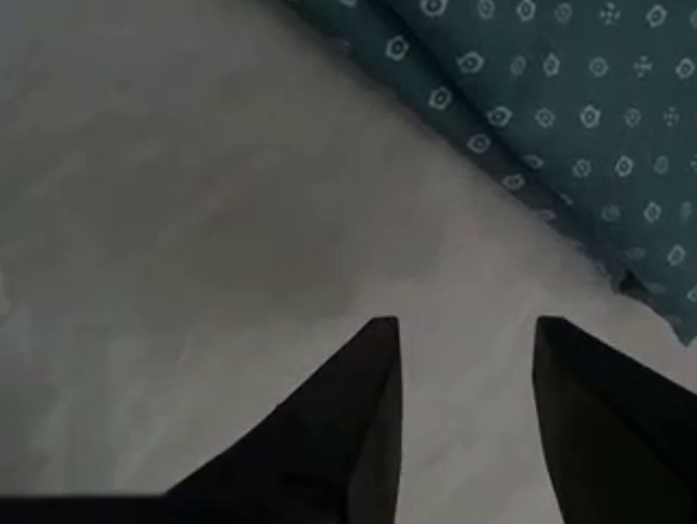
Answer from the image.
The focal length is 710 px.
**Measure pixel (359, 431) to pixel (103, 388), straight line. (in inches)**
roughly 2 inches

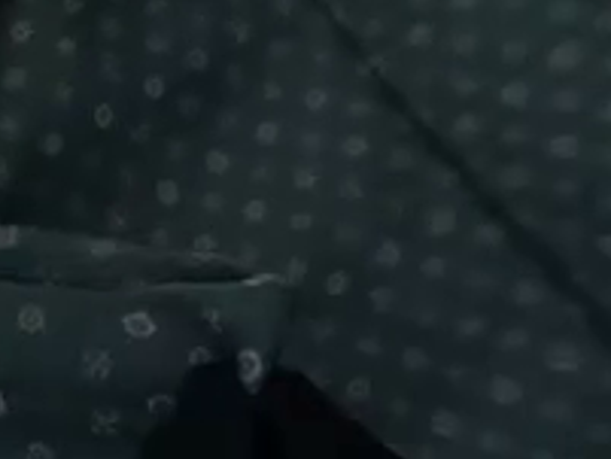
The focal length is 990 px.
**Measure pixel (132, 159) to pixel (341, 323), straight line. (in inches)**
roughly 2 inches

